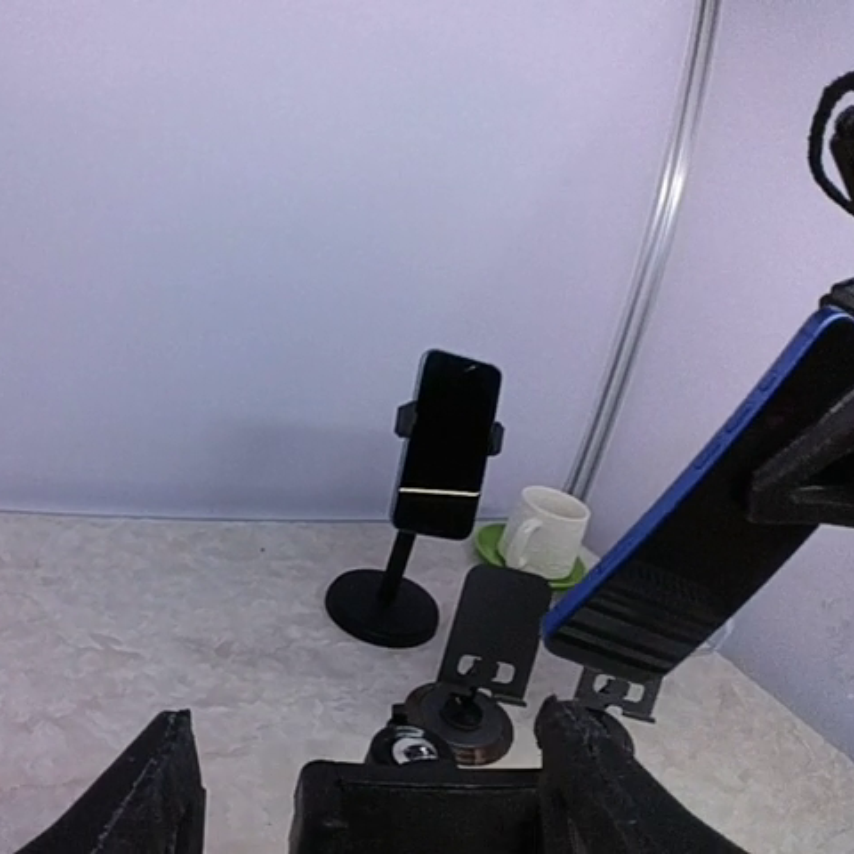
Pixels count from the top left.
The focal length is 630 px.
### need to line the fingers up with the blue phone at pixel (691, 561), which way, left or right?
right

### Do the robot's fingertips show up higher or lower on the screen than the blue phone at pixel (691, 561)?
lower

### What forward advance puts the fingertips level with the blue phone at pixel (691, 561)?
approx. 0.082 m

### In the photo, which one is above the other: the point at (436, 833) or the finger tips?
the finger tips

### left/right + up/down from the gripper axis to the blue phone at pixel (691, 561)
0.106 m right; 0.032 m down

